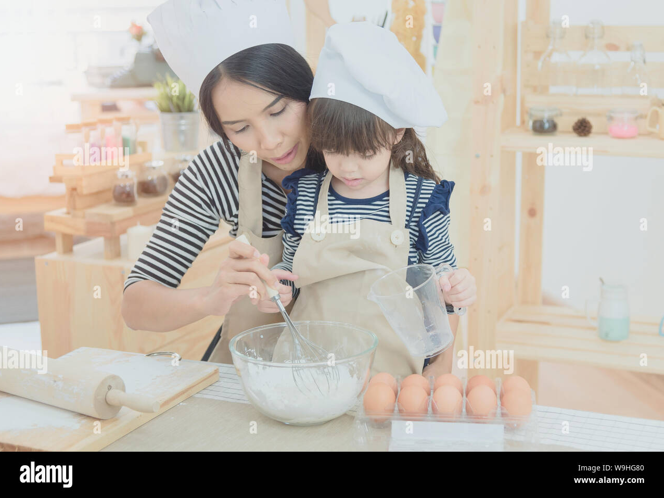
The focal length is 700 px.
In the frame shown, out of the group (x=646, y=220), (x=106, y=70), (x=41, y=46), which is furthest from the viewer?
(x=41, y=46)

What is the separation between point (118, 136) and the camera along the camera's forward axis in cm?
231

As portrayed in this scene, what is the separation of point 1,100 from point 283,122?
13.0 feet

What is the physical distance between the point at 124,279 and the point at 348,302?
3.71 ft

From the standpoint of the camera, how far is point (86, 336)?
2.21 meters

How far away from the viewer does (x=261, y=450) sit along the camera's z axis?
2.87 ft

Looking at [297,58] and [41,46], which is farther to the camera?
[41,46]

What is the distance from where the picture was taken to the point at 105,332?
2.18 m

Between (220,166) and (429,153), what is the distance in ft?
2.56

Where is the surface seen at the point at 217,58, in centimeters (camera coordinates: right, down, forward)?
(-19, -32, 116)

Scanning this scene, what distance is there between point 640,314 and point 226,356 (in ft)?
5.70

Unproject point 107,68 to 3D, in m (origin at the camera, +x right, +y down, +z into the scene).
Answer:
(-1.20, -0.97, 3.75)

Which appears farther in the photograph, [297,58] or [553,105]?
[553,105]

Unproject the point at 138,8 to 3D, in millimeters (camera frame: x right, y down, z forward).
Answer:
(-1195, -1486, 4320)

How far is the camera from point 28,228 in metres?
4.47

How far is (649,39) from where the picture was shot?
1895mm

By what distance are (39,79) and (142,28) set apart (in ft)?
5.32

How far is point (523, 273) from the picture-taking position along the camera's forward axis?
7.47 feet

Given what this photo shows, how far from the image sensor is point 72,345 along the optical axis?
2.23m

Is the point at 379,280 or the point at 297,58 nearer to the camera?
the point at 379,280

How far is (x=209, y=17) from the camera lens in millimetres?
1154

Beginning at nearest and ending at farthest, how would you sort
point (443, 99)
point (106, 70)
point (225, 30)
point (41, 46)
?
point (225, 30), point (443, 99), point (106, 70), point (41, 46)

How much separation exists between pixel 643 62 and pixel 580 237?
1.15 m
